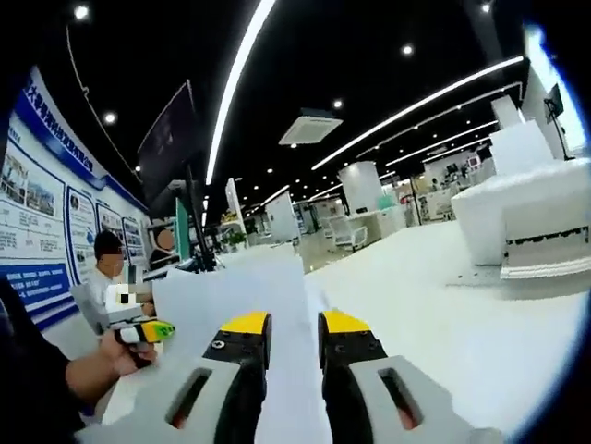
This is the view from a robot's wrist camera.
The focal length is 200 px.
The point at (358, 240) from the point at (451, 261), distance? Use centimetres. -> Close to 284.5 centimetres.
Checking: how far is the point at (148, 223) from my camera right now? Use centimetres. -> 421.8 centimetres, roughly.
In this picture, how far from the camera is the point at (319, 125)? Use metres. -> About 3.048 metres.
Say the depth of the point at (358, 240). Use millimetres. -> Somewhere near 3092 millimetres.
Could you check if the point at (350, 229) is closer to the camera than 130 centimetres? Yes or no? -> no
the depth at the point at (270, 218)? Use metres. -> It's roughly 3.173 metres from the lens.
